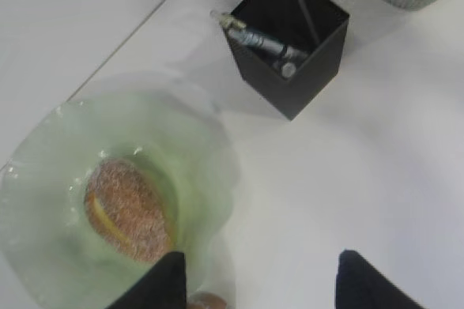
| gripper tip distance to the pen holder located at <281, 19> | 30 cm |
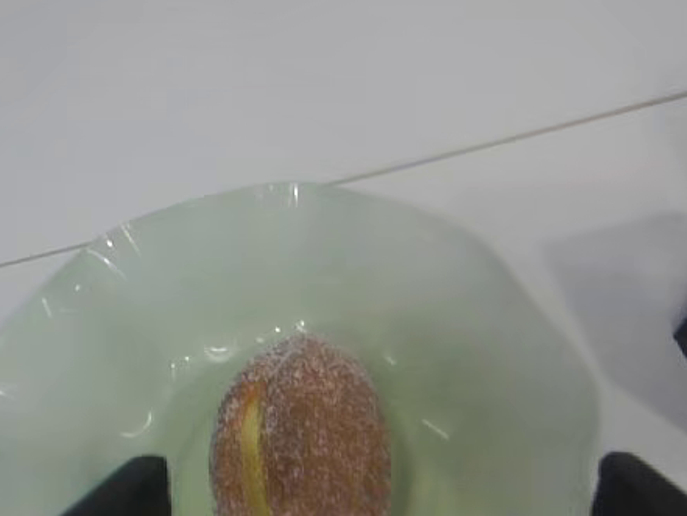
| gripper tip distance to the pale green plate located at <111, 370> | 20 cm |
